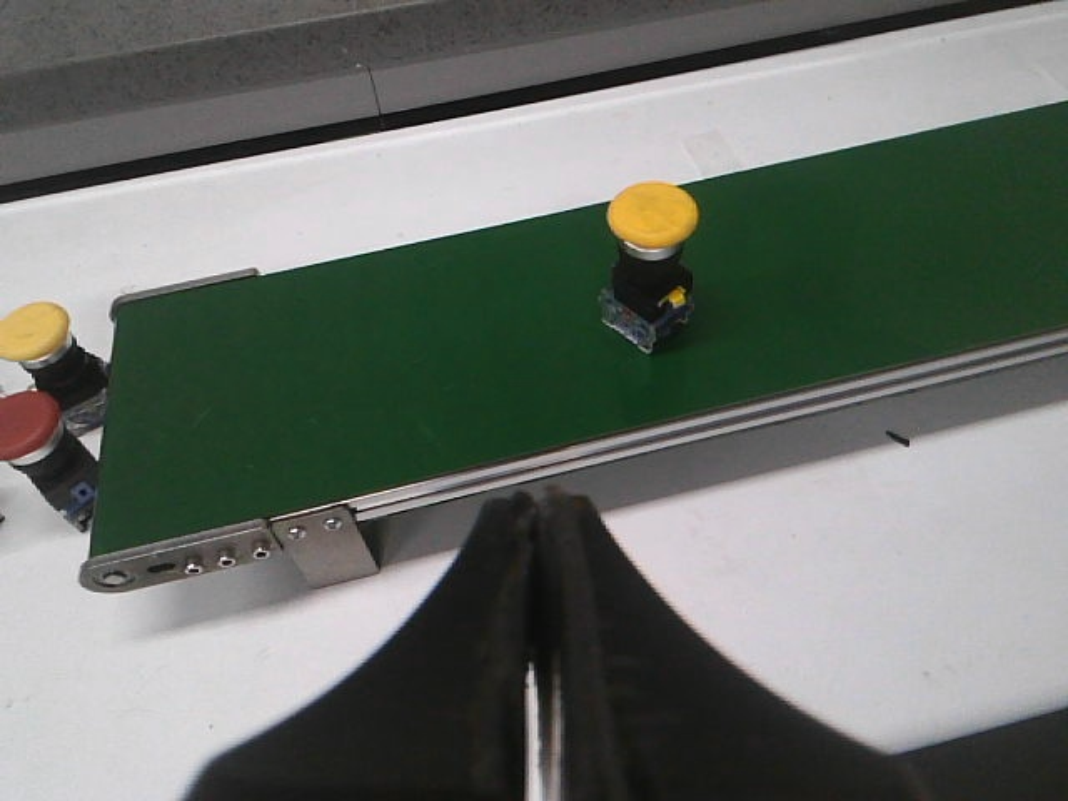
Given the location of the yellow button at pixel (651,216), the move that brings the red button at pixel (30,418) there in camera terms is 28.4 cm to the right, 8.7 cm up and 4.6 cm back.
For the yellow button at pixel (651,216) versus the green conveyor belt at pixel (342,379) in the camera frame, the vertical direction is up.
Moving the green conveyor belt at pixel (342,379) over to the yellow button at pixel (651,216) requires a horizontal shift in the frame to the right.
